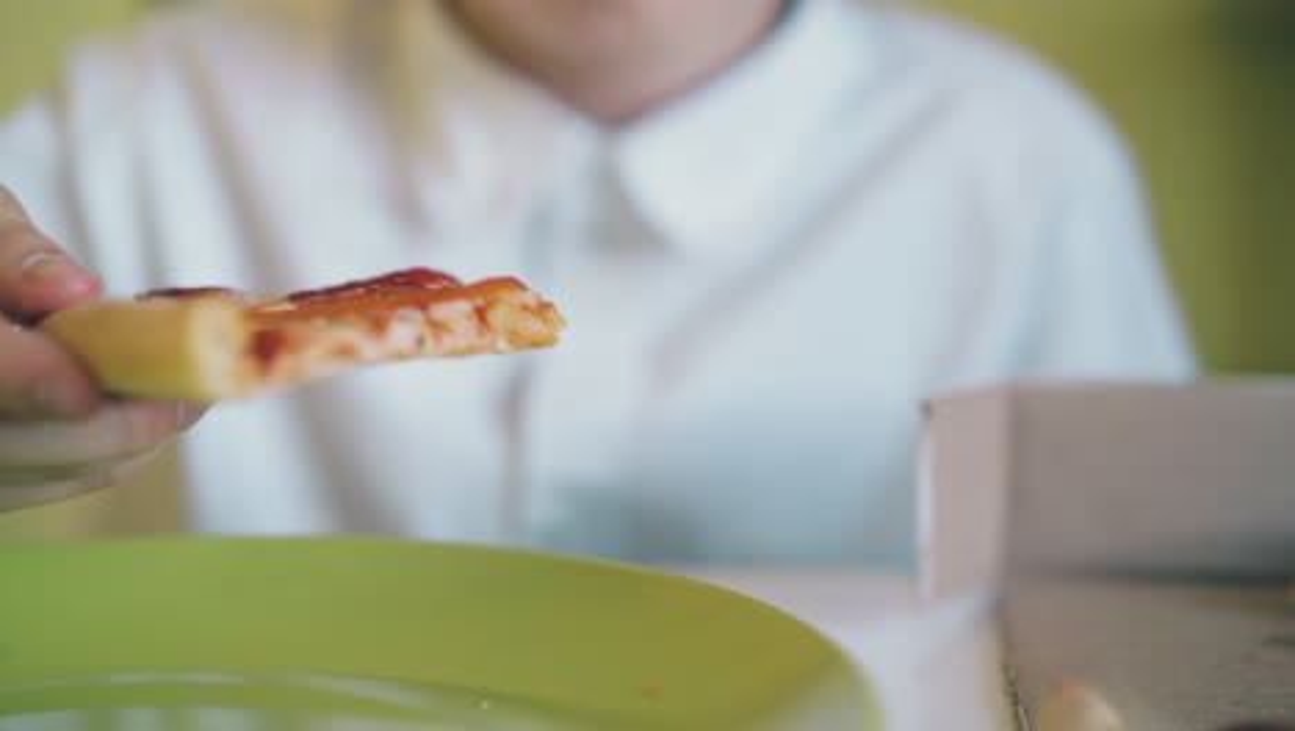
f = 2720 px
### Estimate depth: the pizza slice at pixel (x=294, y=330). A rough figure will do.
65 cm

